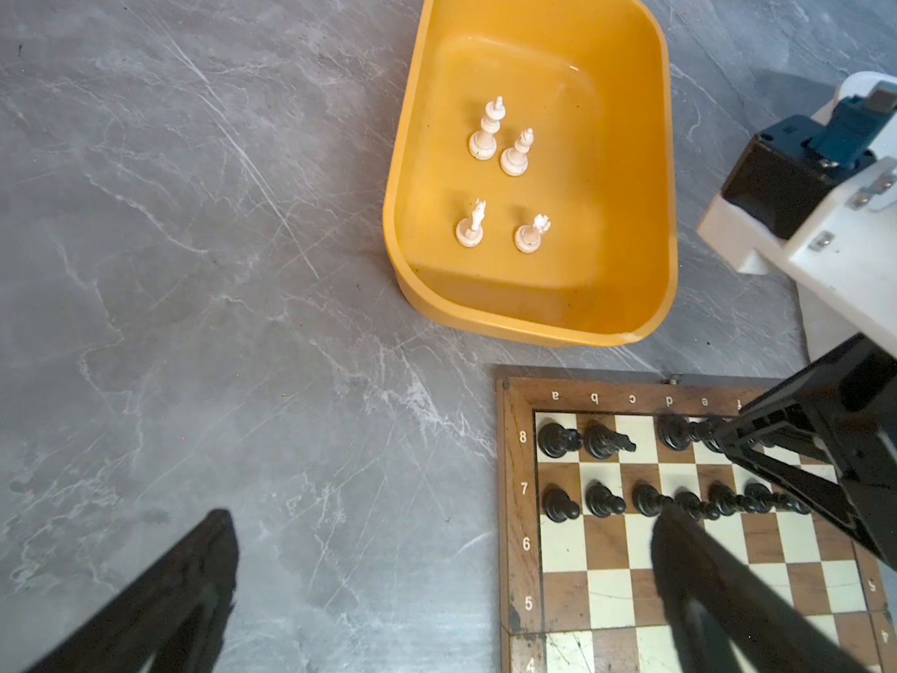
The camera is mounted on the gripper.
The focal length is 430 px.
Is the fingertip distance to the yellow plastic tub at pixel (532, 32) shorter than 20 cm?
no
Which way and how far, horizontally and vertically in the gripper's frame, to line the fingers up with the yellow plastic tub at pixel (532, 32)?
right: 7.0 cm and up: 10.2 cm
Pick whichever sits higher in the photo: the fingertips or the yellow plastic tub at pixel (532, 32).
the yellow plastic tub at pixel (532, 32)
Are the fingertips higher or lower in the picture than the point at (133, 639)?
higher
